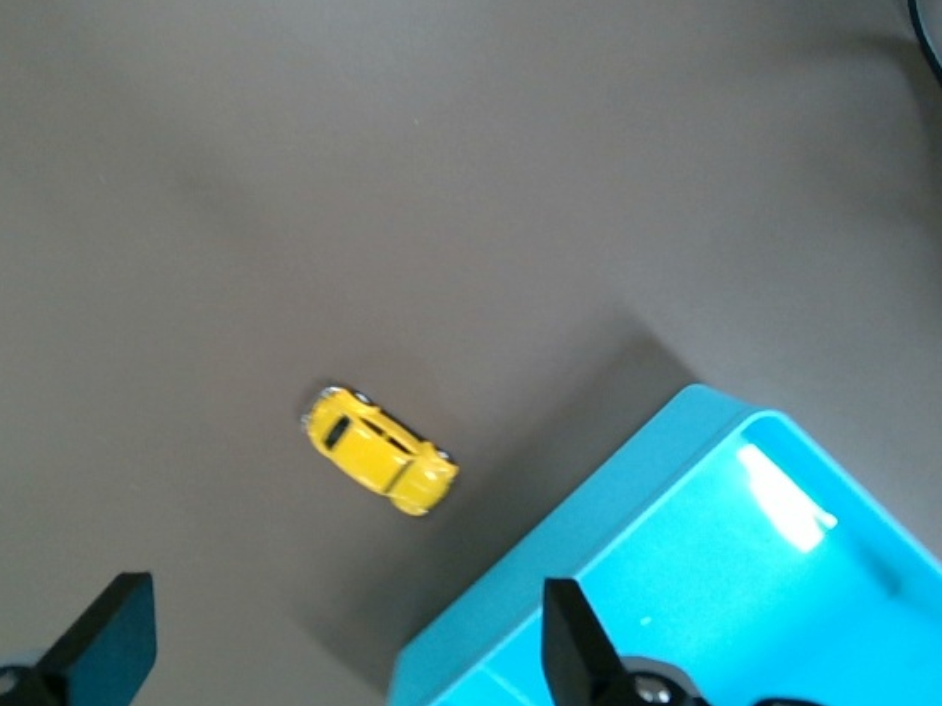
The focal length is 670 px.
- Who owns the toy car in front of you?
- I can't tell who owns it from a photo.
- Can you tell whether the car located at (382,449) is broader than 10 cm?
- No.
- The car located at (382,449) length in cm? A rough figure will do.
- About 11 cm.
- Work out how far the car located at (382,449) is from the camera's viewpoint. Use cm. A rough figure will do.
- About 44 cm.
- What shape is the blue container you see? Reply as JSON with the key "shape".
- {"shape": "rectangular"}
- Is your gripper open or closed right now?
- It's open.
